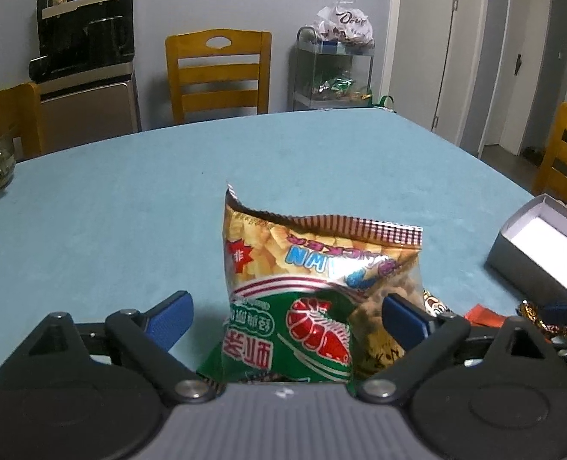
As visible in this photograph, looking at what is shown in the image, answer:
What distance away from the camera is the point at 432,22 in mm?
1922

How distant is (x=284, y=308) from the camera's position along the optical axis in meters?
0.146

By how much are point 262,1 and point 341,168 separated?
119.4cm

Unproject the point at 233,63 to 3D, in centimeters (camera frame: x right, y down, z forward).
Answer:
(-22.0, -73.3, 125.4)

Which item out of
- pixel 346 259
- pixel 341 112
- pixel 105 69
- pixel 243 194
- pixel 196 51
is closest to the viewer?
pixel 346 259

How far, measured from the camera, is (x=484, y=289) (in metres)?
0.255

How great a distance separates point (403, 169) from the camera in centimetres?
43.8

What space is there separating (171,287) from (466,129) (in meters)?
2.684

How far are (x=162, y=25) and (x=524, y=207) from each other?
1366 millimetres

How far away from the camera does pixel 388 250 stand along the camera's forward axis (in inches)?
6.38

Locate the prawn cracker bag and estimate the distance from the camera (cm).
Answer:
[312,276], 14.9 cm

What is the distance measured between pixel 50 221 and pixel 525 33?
12.830ft

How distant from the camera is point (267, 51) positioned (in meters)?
1.140

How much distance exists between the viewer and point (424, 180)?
0.416m

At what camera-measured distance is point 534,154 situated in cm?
258.7

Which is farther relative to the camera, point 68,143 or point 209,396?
point 68,143

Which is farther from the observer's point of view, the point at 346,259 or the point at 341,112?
the point at 341,112

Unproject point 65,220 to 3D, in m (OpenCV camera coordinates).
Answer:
(-0.253, -0.009, 0.307)
